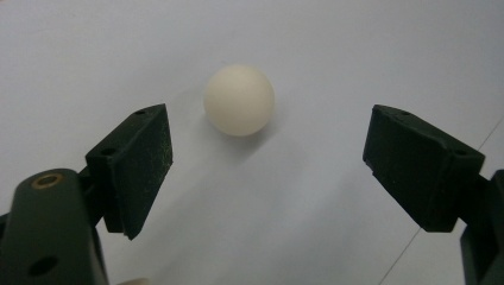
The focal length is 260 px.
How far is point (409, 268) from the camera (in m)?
0.14
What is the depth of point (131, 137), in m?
0.08
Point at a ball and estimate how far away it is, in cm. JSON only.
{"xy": [239, 100], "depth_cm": 13.1}
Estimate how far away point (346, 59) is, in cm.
19.3
